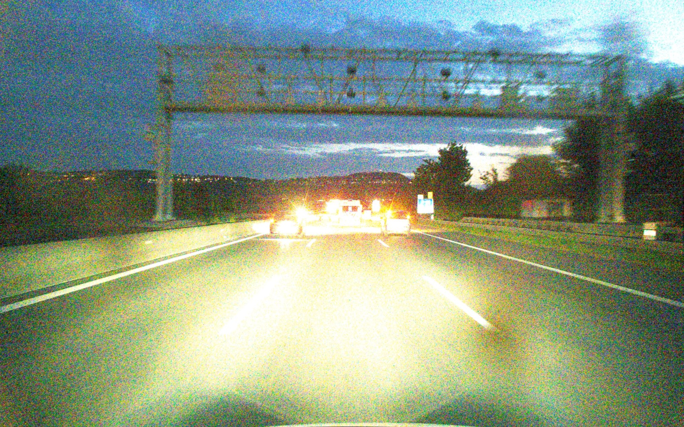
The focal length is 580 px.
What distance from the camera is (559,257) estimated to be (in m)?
20.7

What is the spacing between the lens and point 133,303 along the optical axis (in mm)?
9374

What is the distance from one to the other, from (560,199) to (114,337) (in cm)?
3383

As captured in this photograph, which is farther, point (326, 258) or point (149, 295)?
point (326, 258)

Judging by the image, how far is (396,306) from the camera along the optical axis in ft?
30.6

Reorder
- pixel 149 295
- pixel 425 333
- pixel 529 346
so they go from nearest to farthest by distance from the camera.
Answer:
pixel 529 346 → pixel 425 333 → pixel 149 295

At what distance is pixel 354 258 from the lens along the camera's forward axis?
18877 mm

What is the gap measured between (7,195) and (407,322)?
174 feet

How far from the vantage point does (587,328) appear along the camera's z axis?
7.79m

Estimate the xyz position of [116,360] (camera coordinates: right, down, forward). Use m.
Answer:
(-2.31, 1.44, 5.76)

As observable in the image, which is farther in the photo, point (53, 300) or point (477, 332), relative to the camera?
point (53, 300)

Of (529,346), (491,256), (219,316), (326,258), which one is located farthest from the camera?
(491,256)

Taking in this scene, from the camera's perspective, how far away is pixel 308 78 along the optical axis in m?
22.4

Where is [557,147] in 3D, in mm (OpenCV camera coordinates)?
(14515, -4125, 39835)

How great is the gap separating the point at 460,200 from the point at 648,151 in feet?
156

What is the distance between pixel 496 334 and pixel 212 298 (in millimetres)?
5027

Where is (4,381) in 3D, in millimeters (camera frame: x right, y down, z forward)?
(-3063, 1458, 5130)

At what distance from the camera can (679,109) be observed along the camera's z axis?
2690 centimetres

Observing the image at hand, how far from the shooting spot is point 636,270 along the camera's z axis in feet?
53.2

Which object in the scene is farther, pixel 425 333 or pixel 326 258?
pixel 326 258

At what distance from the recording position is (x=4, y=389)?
486 cm

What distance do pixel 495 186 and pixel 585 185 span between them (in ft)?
82.3

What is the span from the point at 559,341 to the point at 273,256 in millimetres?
13031
